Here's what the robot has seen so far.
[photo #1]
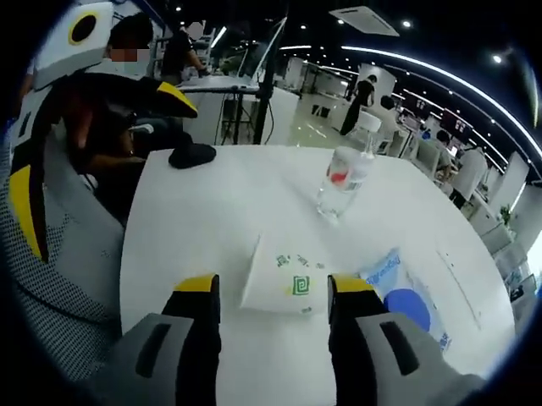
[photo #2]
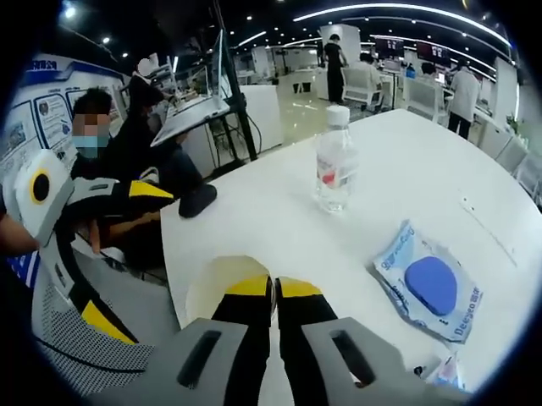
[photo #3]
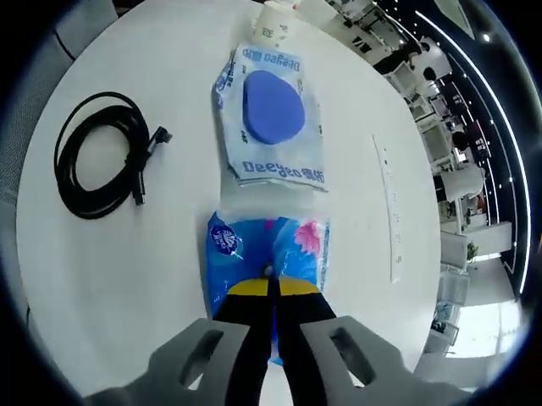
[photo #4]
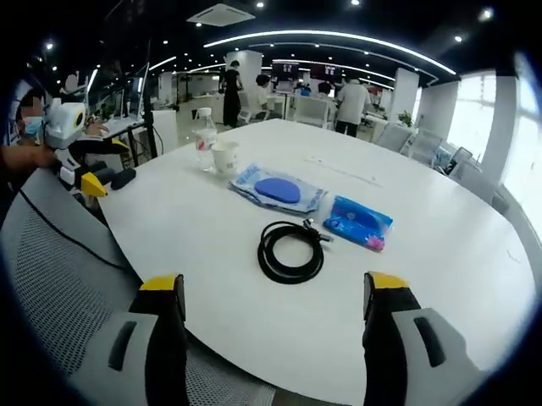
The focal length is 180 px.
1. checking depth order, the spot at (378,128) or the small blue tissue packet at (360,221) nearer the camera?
The small blue tissue packet at (360,221).
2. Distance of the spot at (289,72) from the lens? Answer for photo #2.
449.9 cm.
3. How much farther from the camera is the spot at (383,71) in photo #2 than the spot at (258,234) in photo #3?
202.2 cm.
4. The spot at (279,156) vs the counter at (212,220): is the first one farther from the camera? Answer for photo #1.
Yes.
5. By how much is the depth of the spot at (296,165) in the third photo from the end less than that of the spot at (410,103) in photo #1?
180.6 cm.
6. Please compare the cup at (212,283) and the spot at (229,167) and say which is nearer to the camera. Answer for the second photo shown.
The cup at (212,283).
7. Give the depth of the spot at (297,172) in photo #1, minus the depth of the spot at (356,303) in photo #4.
18.2 cm.
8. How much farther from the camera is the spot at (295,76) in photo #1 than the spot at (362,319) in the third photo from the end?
432.7 cm.
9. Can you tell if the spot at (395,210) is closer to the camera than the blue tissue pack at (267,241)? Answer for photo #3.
No.
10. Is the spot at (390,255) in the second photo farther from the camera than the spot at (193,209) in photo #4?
No.
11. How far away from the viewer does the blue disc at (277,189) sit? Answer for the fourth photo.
41.2 cm.
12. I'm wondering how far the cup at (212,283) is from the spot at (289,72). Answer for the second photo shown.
594.9 cm.
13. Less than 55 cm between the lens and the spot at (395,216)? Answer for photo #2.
Yes.
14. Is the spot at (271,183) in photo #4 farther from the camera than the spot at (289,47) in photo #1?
No.
